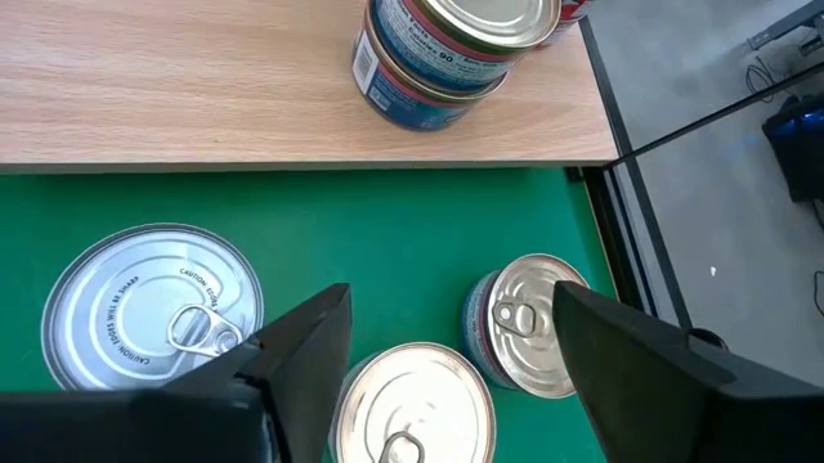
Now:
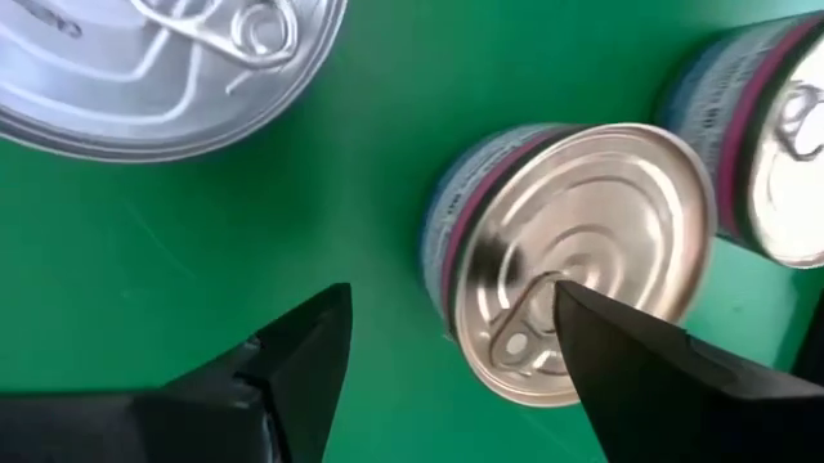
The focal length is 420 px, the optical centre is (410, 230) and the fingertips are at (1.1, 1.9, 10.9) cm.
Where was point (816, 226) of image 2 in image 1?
[555, 371]
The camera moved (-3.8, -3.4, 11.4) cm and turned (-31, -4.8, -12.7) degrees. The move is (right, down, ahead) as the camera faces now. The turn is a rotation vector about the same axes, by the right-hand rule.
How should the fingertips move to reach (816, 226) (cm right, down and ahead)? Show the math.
In image 1: (555, 371)
Lens distortion: small
Corrected for the turn = (555, 371) rotated by (31, 4.8, 12.7) degrees = (579, 172)
Parallax in x = 579 − 816 = -237 px
Pixels from centre = 579 − 410 = 169 px
Depth = (focal length × move right − pixels from centre × move ahead) / parallax = (420 × (-3.8) − 169 × 11.4) / (-237) = (-1596 − 1926.6) / (-237) = -3522.6 / (-237) = 14.9 cm
Right of the camera ≈ 14.6 cm
Down from the camera ≈ -0.1 cm
From the fingertips = (right, down, depth) − fingertips = (14.6, -0.1, 14.9) − (1.1, 1.9, 10.9) = (13.5, -2.0, 4.0) cm
Between the fingers? no
